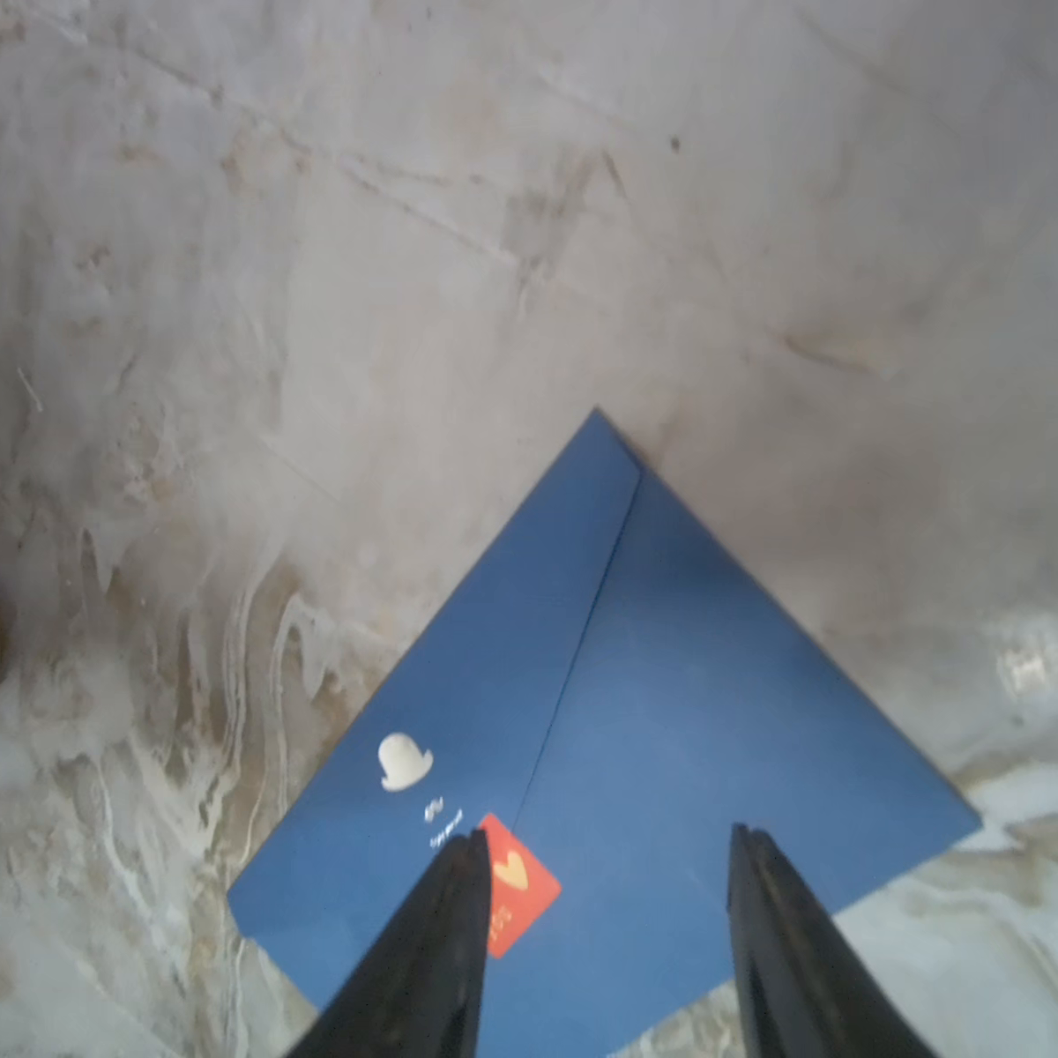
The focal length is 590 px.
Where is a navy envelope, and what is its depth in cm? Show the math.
Pixel: (614, 692)
Edges: (405, 656), (715, 985)
Apparent size = √((715 - 405)² + (985 - 656)²) = 452 px
Real size ≈ 10.9 cm
Depth = focal length × real size / apparent size = 590 × 10.9 / 452 = 14.2 cm
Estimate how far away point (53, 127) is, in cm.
16.7
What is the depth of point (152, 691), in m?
0.206
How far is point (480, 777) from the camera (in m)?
0.157
